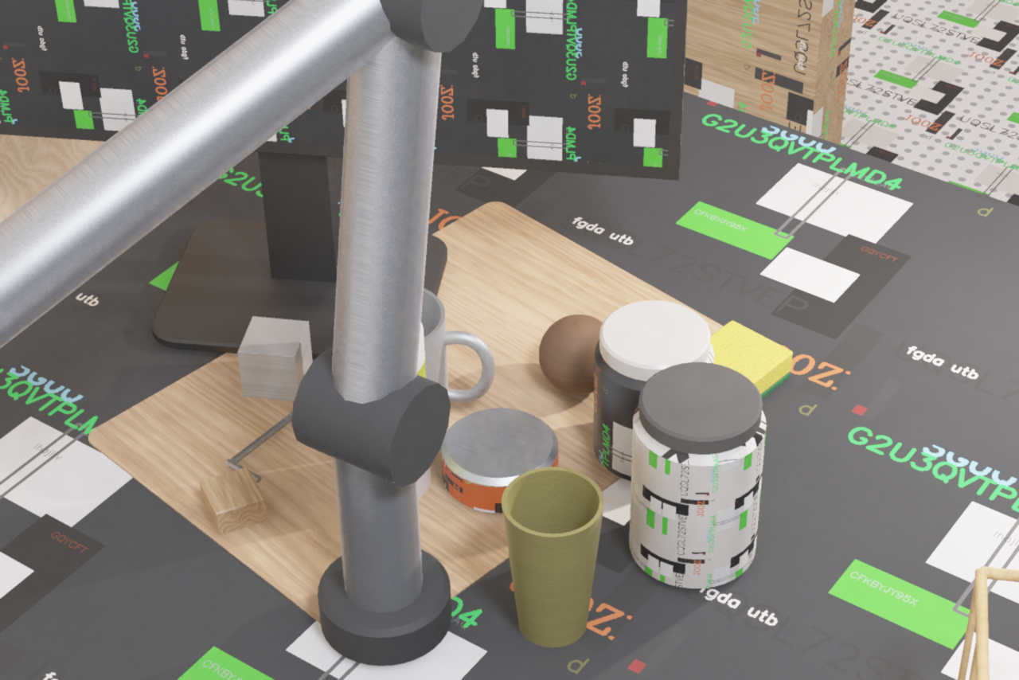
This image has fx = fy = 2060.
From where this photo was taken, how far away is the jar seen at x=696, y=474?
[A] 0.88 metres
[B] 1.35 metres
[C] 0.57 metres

[B] 1.35 metres

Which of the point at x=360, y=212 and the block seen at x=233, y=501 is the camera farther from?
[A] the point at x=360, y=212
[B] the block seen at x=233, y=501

[B] the block seen at x=233, y=501

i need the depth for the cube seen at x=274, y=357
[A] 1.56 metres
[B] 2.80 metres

[A] 1.56 metres

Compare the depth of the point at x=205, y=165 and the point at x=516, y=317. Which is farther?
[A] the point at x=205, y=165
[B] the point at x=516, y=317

[B] the point at x=516, y=317

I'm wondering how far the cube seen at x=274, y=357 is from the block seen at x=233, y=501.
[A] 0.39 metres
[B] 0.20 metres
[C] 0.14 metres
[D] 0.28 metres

[C] 0.14 metres

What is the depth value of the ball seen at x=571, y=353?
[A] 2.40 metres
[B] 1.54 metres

[B] 1.54 metres

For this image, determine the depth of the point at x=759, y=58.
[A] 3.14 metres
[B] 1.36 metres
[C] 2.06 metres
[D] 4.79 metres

[A] 3.14 metres

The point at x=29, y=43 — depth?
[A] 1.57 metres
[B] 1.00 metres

[A] 1.57 metres

